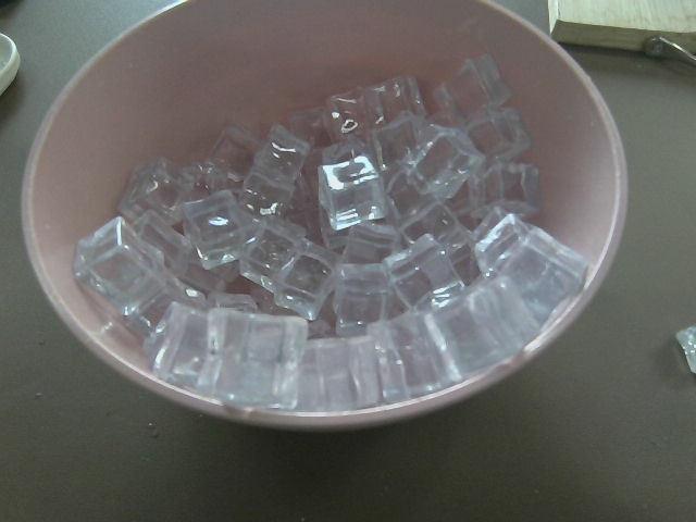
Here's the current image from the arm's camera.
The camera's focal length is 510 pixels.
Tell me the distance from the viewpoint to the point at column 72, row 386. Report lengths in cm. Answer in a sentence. From the lens, the point at column 72, row 386 is about 23.1 cm away.
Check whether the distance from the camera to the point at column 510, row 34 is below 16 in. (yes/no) Yes.
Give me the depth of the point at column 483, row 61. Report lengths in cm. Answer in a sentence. The camera sees the point at column 483, row 61 at a depth of 22.3 cm.
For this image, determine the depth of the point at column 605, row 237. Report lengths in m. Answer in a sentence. The point at column 605, row 237 is at a depth of 0.162 m.
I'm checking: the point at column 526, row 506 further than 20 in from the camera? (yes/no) No.
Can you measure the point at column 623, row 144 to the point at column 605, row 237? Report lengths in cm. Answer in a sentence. The distance separating the point at column 623, row 144 and the point at column 605, row 237 is roughly 17.5 cm.
